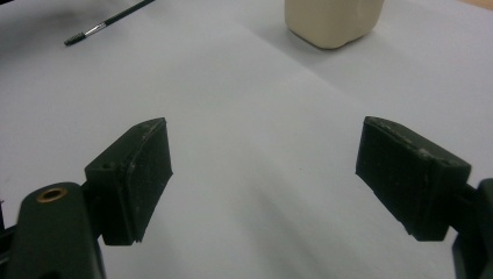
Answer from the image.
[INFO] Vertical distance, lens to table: 15.9 cm
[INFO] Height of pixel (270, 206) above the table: 0.0 cm
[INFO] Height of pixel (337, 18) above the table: 3.6 cm
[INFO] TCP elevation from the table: 6.6 cm
